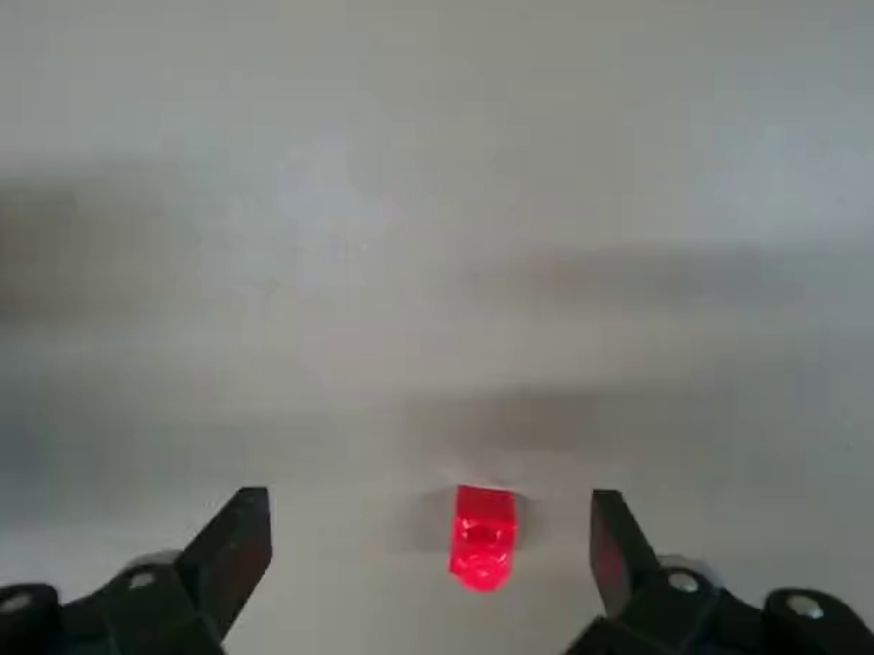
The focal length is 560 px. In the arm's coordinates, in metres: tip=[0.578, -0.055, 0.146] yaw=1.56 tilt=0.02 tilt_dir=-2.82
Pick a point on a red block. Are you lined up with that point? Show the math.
Red block: at (484, 511)
Spot straight below the gripper: (454, 384)
Error right in the image ≈ 0.016 m
Error up in the image ≈ -0.060 m
Image right, in the arm's axes = (cos(yaw), sin(yaw)) = (cos(1.56), sin(1.56)) = (0.011, 1.000)
Image up, in the arm's axes = (-sin(yaw), cos(yaw)) = (-1.000, 0.011)
Move = error right × image right + error up × image up = 0.016 × (0.011, 1.000) + (-0.060) × (-1.000, 0.011) = (0.060, 0.015) m
New position = tip + move = (0.578, -0.055) + (0.060, 0.015) = (0.638, -0.040) m
Distance to move = √(0.060² + 0.015²) = 0.062 m
Lined up (within 0.02 m)? 0.062 ≥ 0.02, so no
